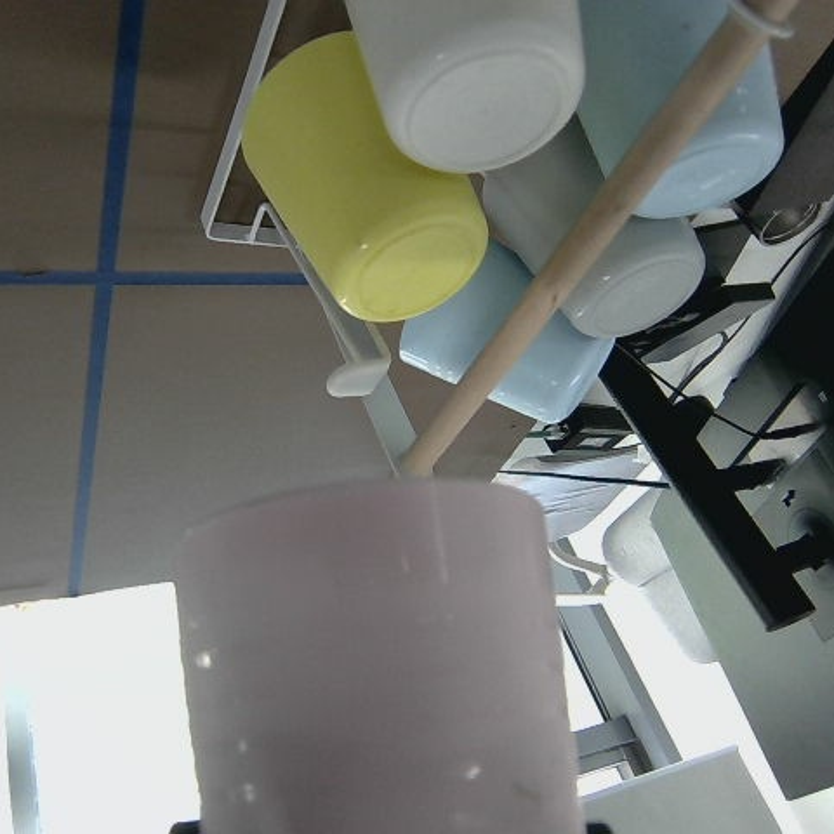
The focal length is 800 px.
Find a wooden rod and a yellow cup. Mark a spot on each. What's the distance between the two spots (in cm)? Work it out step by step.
Wooden rod: pixel (737, 42), depth ~ 21.8 cm
Yellow cup: pixel (393, 230), depth ~ 25.4 cm
Gap across the image ~ 10.0 cm
Depth gap = 25.4 - 21.8 = 3.6 cm
Total distance = sqrt(gap across the image**2 + depth gap**2) = sqrt(10.0**2 + 3.6**2) = 10.6 cm
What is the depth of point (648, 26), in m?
0.272
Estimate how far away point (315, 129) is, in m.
0.269
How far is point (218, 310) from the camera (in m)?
0.495
